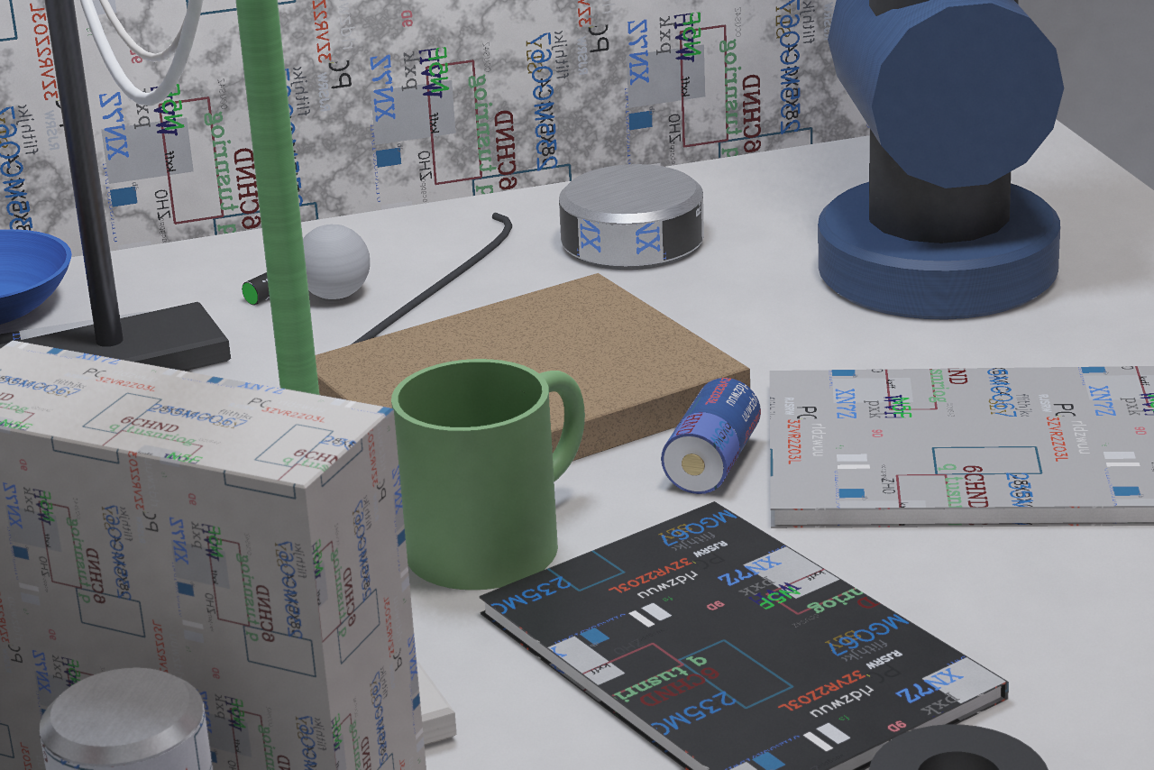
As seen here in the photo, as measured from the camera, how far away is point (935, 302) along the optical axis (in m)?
1.322

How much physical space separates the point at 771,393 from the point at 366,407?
0.442m

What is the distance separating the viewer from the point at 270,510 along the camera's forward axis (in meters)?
0.794

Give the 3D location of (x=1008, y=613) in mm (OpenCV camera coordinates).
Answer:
(189, 100, 1062)

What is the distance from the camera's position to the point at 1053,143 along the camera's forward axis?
1.555 m

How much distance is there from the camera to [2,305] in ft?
4.429

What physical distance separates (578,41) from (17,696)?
0.853 meters

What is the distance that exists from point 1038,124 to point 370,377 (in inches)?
14.90

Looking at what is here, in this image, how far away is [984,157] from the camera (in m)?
1.298

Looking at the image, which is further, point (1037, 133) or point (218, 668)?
point (1037, 133)

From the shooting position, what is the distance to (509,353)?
4.166ft

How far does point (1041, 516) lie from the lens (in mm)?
1127

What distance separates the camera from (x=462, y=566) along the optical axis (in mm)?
1096

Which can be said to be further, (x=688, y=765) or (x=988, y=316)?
(x=988, y=316)

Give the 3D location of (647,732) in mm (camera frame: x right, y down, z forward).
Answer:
(29, 142, 991)

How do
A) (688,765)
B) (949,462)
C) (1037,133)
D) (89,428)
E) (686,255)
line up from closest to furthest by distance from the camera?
(89,428) → (688,765) → (949,462) → (1037,133) → (686,255)

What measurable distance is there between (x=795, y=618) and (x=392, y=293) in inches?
16.86
